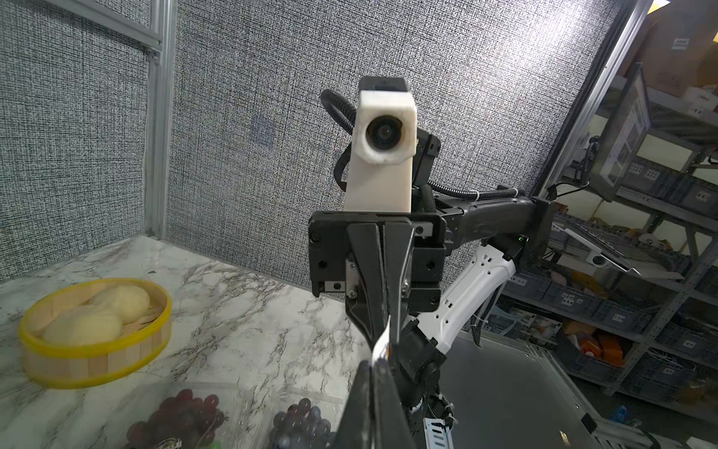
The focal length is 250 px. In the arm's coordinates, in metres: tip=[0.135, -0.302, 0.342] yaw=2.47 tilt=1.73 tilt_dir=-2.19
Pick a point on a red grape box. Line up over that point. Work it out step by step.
Red grape box: at (170, 415)
Going straight down, the gripper lands: below the picture
Offset right in the picture ≈ -0.160 m
Offset up in the picture ≈ 0.142 m
Picture right, in the arm's axes = (cos(yaw), sin(yaw)) = (cos(2.47), sin(2.47)) = (-0.783, 0.622)
Picture up, in the arm's axes = (-sin(yaw), cos(yaw)) = (-0.622, -0.783)
Move = offset right · picture right + offset up · picture up = -0.160 · (-0.783, 0.622) + 0.142 · (-0.622, -0.783) = (0.037, -0.211) m
New position = tip + move = (0.135, -0.302) + (0.037, -0.211) = (0.172, -0.513) m
Distance to move = √(0.037² + (-0.211)²) = 0.214 m
Lined up before the move (within 0.02 m)? 0.214 ≥ 0.02, so no
